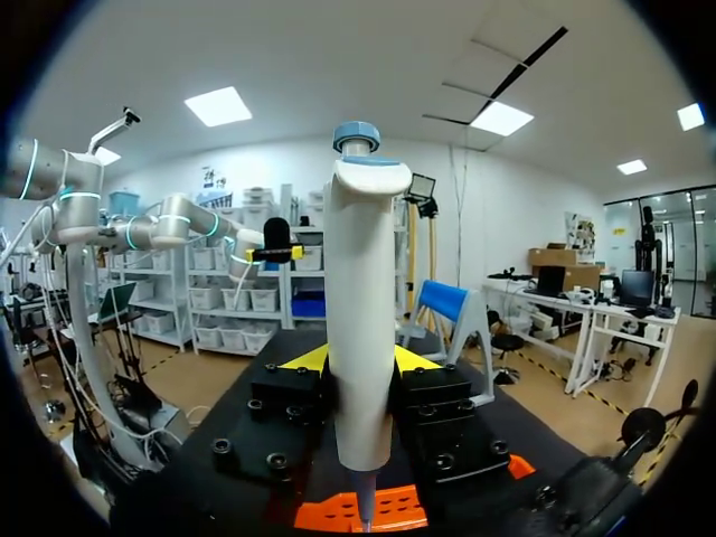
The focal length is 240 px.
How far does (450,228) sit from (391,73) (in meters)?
1.954

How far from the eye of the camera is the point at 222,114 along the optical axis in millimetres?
1818

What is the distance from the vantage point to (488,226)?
2.883m

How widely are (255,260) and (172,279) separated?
238.6 centimetres

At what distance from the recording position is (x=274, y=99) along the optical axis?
1793mm

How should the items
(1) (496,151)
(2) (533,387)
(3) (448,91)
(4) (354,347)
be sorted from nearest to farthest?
(4) (354,347) < (2) (533,387) < (3) (448,91) < (1) (496,151)

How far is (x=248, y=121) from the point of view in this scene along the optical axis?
2111mm

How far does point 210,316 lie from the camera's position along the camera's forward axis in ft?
7.830

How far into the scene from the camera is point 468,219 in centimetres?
285.5

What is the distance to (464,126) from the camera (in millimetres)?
2299

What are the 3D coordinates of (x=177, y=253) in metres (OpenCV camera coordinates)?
(-2.214, -0.105, 2.175)

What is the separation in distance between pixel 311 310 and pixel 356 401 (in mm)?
2131

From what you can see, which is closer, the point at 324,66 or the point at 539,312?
the point at 324,66

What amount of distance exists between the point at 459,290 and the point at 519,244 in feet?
10.701

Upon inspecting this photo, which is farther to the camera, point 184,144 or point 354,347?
point 184,144

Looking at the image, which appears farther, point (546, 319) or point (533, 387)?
point (546, 319)

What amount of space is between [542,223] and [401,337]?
3.573 metres

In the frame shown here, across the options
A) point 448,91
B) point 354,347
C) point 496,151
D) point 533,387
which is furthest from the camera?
point 496,151

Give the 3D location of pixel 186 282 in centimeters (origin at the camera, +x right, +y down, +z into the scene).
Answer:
(-193.2, 22.2, 204.8)

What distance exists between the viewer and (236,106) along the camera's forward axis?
5.773 ft

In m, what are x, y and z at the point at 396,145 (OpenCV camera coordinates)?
(0.431, -1.494, 2.760)

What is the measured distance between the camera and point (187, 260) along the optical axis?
2062mm

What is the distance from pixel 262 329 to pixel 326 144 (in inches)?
90.54
